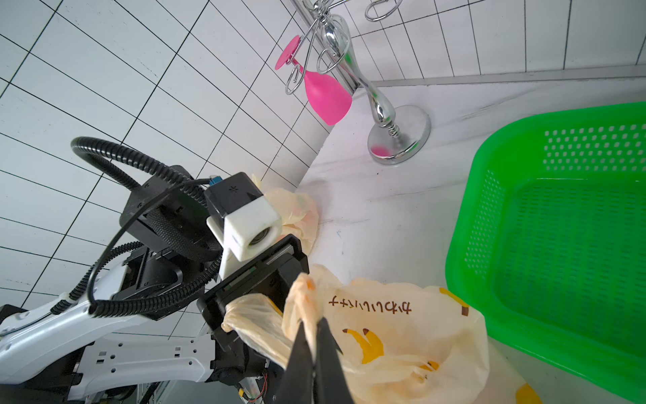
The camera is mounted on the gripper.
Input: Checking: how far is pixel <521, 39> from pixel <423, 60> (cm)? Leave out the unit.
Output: 18.9
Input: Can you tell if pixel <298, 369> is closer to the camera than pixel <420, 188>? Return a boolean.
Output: True
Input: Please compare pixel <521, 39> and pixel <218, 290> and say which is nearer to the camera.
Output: pixel <218, 290>
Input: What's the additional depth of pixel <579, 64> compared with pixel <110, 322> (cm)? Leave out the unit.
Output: 10.3
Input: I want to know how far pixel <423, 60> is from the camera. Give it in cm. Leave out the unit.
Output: 54.0
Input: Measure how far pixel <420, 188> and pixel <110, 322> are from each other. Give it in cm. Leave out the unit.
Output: 52.5
